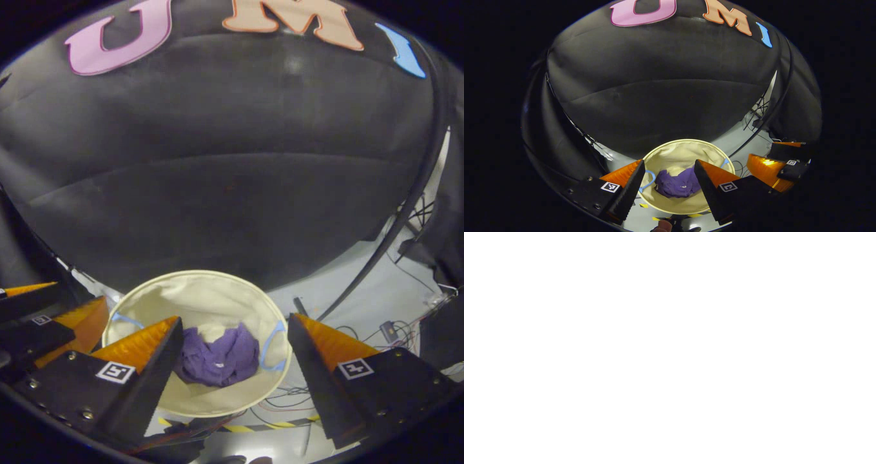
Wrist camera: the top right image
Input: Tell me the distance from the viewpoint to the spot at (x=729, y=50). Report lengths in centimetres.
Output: 29.9 cm.
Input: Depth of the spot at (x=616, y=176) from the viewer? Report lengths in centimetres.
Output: 9.2 cm.
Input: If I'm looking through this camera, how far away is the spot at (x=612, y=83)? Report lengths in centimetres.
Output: 35.0 cm.
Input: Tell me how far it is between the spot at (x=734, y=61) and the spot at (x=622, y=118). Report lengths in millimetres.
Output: 622 mm.
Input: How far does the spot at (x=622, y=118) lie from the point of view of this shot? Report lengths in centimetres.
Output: 47.7 cm.
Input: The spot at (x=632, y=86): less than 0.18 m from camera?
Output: No.
